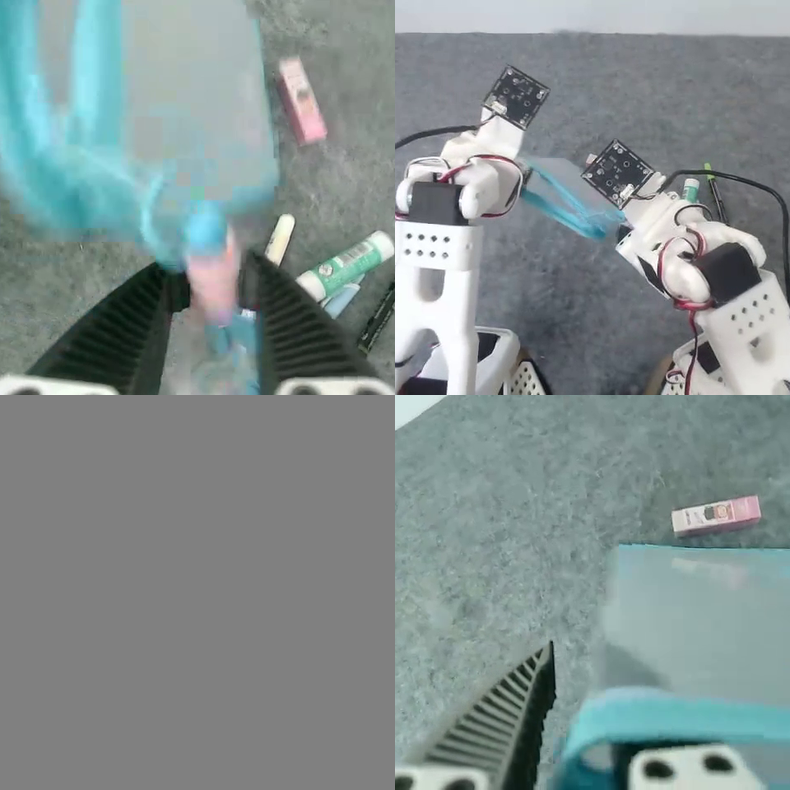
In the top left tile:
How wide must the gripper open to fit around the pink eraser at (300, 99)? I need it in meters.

Just about 0.02 m.

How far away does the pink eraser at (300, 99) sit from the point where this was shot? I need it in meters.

0.28 m, roughly.

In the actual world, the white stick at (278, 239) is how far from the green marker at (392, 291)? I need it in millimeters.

Roughly 93 mm.

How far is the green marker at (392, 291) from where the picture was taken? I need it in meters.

That's 0.28 m.

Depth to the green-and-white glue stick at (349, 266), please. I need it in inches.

Its depth is about 10 in.

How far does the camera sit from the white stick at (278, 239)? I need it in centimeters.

Its depth is about 27 cm.

